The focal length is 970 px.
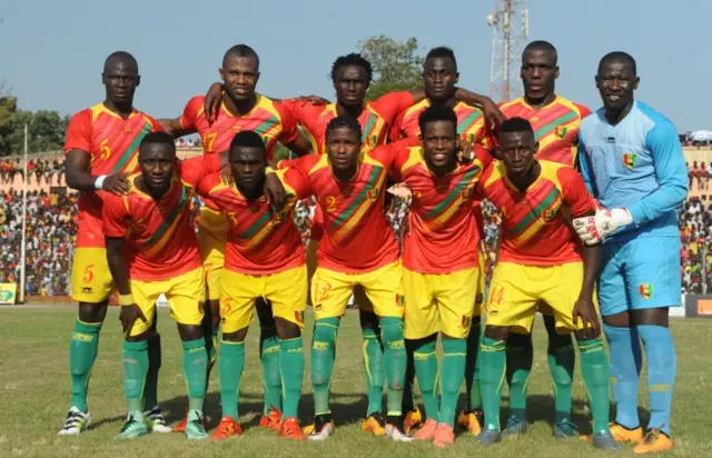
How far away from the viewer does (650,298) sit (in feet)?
25.5

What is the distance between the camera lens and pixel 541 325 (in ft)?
81.1

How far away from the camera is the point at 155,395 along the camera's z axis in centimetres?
889

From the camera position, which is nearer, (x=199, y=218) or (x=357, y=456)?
(x=357, y=456)

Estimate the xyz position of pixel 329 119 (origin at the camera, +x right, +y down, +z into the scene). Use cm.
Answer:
(-23, -97, 866)

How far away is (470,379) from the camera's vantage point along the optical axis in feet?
28.6

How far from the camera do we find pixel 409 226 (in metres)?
8.32

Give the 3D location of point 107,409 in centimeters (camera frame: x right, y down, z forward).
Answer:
(-250, 182, 979)

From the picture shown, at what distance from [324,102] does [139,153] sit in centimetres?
179

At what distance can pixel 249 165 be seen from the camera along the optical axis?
7.84 m

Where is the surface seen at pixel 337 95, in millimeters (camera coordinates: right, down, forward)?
(-162, -1182, 8578)

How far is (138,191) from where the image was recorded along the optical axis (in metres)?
8.04

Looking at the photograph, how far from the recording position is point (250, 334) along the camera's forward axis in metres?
21.4

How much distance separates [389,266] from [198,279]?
1.64 m

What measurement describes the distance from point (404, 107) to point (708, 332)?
1575cm

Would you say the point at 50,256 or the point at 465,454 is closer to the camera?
the point at 465,454

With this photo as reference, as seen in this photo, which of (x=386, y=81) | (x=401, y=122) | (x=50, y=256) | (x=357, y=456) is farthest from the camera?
(x=386, y=81)

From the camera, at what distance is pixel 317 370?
8141 millimetres

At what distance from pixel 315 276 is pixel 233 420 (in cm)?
139

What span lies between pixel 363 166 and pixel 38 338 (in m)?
13.9

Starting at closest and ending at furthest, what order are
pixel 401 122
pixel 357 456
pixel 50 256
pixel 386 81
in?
pixel 357 456 < pixel 401 122 < pixel 50 256 < pixel 386 81

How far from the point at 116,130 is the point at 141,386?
2.25 meters

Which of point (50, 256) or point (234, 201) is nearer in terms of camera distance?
point (234, 201)
